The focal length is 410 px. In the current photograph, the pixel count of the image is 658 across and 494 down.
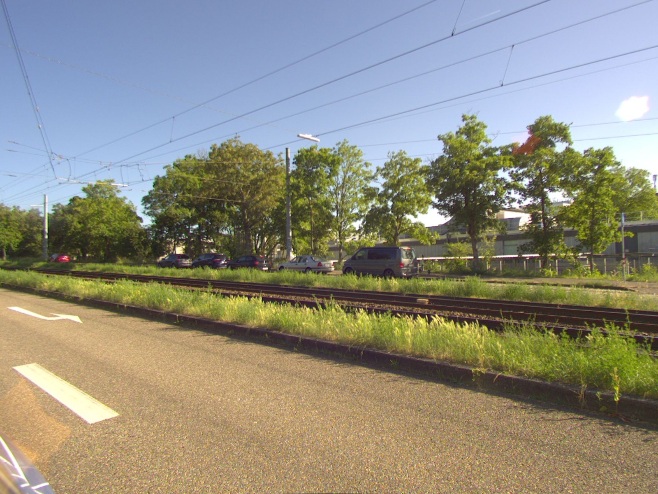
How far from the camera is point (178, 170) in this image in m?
53.4

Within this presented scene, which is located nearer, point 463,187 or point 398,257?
point 398,257

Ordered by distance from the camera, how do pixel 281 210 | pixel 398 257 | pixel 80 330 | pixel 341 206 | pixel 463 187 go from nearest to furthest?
1. pixel 80 330
2. pixel 398 257
3. pixel 463 187
4. pixel 341 206
5. pixel 281 210

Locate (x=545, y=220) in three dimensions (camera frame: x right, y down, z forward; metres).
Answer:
(13.81, -1.62, 26.05)

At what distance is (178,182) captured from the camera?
47401 millimetres

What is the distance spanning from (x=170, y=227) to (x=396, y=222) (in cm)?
3465

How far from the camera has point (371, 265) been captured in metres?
23.9

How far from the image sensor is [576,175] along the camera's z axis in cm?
2341

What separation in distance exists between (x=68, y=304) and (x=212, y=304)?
281 inches

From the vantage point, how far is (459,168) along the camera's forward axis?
27205 millimetres

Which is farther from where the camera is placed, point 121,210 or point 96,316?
point 121,210

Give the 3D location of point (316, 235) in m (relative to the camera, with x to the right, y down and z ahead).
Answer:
(-1.29, -1.13, 42.51)

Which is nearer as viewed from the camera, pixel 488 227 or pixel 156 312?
pixel 156 312

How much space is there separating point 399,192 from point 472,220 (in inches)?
362

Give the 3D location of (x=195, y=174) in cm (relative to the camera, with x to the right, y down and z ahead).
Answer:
(-1609, -852, 4967)

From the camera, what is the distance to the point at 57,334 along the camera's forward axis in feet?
25.3

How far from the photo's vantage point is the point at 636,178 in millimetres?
78356

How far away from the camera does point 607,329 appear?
7.44 meters

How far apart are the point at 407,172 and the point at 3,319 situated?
29.2 metres

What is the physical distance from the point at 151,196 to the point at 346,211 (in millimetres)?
22180

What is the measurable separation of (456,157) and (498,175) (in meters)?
3.05

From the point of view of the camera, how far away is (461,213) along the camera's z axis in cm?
2543

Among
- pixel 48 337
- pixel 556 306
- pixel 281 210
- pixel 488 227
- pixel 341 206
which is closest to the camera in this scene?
pixel 48 337
